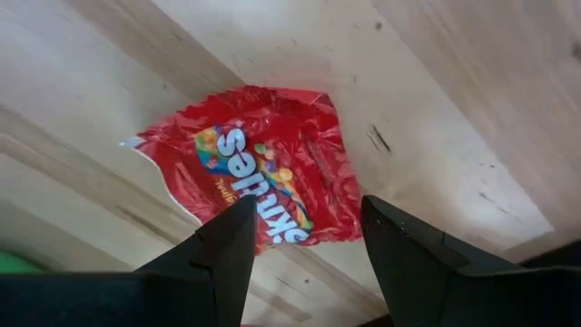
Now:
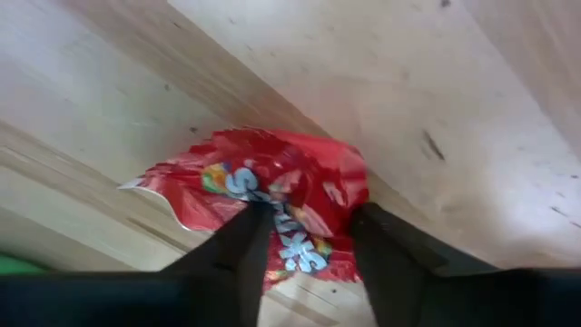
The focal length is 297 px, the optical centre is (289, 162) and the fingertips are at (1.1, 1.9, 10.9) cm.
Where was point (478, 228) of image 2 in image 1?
[430, 212]
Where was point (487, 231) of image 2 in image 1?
[437, 214]
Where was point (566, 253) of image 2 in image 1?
[499, 236]
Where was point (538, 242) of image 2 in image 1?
[478, 225]
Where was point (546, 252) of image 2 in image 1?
[485, 236]
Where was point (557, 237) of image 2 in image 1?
[491, 221]
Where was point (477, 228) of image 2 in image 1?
[429, 211]
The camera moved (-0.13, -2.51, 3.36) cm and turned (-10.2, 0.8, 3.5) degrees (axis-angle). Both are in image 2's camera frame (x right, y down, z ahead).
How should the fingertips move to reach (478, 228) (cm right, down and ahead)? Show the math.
Same point in image 1: (430, 212)
Lens distortion: small
Corrected for the turn = (430, 212) rotated by (10.2, -0.8, -3.5) degrees = (425, 150)
Parallax in y = 150 - 228 = -78 px
Pixels from centre = 150 - 162 = -12 px
Depth = (focal length · move down - pixels from centre · move ahead) / parallax = (297 · (-2.51) - (-12) · 3.36) / (-78) = (-745.47 - (-40.32)) / (-78) = -705.15 / (-78) = 9.0 cm
Right of the camera = (x - centre x) · depth / focal length = (478 - 289) · 9.0 / 297 = 5.7 cm
Down from the camera = (y - centre y) · depth / focal length = (228 - 162) · 9.0 / 297 = 2.0 cm
Offset = (right, down, depth) - fingertips = (5.7, 2.0, 9.0) - (1.1, 1.9, 10.9) = (4.6, 0.1, -1.9) cm
Would the fingertips close on that exact spot? maybe
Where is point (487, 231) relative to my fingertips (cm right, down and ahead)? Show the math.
Same point in image 1: (437, 214)
Lens distortion: small
Corrected for the turn = (437, 214) rotated by (10.2, -0.8, -3.5) degrees = (431, 152)
Parallax in y = 152 - 231 = -79 px
Pixels from centre = 152 - 162 = -10 px
Depth = (focal length · move down - pixels from centre · move ahead) / parallax = (297 · (-2.51) - (-10) · 3.36) / (-79) = (-745.47 - (-33.6)) / (-79) = -711.87 / (-79) = 9.0 cm
Right of the camera = (x - centre x) · depth / focal length = (487 - 289) · 9.0 / 297 = 6.0 cm
Down from the camera = (y - centre y) · depth / focal length = (231 - 162) · 9.0 / 297 = 2.1 cm
Offset = (right, down, depth) - fingertips = (6.0, 2.1, 9.0) - (1.1, 1.9, 10.9) = (4.9, 0.2, -1.9) cm
Would the fingertips close on that exact spot? no
